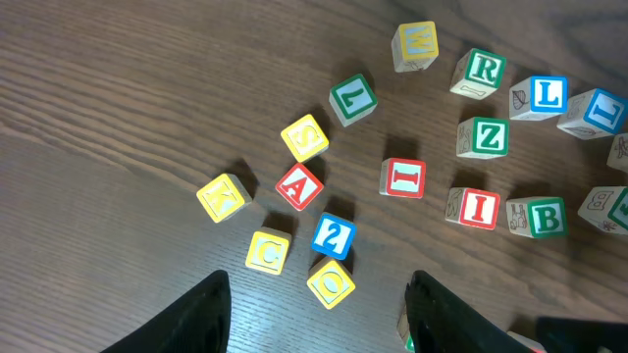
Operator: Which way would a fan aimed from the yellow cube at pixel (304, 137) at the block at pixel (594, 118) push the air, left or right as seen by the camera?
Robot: right
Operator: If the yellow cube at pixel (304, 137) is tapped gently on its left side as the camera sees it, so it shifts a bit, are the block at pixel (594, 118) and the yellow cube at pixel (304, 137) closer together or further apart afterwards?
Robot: closer together
